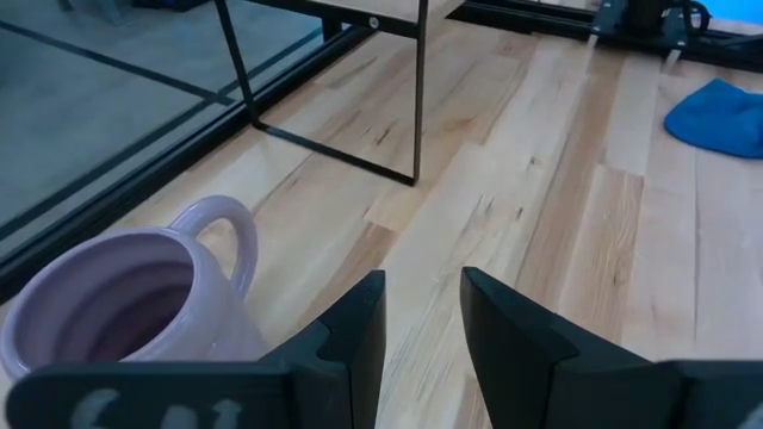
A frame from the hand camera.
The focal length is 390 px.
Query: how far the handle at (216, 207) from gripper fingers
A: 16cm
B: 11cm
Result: A
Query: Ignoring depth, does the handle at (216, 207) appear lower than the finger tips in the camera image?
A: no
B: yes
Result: A
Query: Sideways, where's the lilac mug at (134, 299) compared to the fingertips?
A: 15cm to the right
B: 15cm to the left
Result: B
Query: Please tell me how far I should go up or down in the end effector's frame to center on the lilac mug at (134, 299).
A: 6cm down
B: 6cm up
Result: A
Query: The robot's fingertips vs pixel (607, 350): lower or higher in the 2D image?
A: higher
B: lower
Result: A
